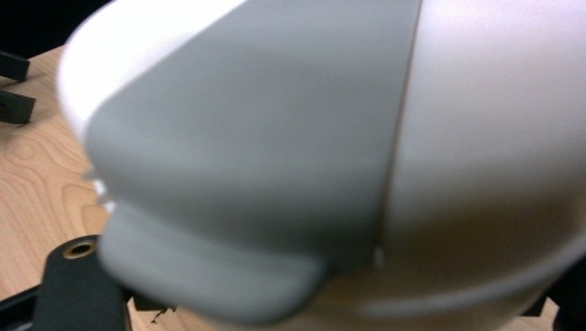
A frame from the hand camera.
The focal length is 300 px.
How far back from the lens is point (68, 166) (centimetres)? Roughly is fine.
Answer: 20
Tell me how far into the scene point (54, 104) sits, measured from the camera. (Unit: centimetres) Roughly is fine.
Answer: 26
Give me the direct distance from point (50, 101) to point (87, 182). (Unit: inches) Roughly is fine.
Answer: 5
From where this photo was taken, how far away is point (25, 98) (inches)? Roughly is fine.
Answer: 9
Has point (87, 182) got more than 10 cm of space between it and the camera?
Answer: Yes
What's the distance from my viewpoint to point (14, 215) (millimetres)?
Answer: 178
